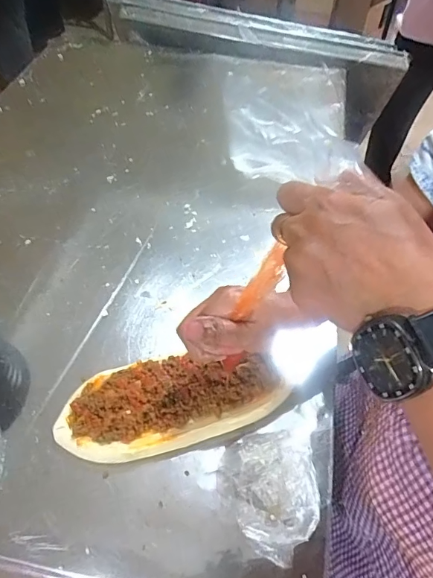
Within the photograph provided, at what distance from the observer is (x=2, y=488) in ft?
1.194

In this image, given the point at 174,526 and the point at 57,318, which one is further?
the point at 57,318

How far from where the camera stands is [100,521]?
35.2cm

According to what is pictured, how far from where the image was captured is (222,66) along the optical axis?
85.3 centimetres

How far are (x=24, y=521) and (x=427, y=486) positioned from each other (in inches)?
12.33

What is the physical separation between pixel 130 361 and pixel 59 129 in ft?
1.470

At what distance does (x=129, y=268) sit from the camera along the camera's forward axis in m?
0.531

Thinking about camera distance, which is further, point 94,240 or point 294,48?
point 294,48

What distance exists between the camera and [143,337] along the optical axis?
1.530ft

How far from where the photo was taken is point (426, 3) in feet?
3.908

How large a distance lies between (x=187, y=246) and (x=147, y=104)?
1.107 ft

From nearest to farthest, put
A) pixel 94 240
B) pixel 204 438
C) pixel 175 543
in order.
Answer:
1. pixel 175 543
2. pixel 204 438
3. pixel 94 240

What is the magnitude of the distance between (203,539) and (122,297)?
266 mm

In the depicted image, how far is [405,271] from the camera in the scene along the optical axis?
222mm

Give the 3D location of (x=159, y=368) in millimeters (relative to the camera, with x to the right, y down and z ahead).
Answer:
(-56, 78, 422)

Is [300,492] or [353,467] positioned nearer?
[300,492]

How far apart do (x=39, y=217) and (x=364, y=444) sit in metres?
0.481

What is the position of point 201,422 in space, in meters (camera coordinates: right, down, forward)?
(-0.014, 0.122, 0.393)

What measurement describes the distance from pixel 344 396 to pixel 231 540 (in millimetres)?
224

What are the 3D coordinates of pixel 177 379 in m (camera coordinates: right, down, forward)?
(-0.038, 0.087, 0.414)

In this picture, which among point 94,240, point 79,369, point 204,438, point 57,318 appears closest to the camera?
point 204,438

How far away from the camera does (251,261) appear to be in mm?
542

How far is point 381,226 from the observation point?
0.772 ft
